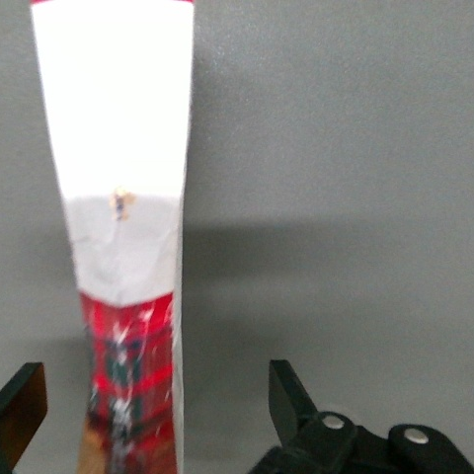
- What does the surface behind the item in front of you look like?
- It is a plain, smooth grey surface with some soft shadows on it.
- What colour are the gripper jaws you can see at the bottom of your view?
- The gripper jaws are black.
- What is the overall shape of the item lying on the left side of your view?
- Long and narrow, tapering slightly
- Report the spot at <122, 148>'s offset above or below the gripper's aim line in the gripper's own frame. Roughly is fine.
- Up 9 cm
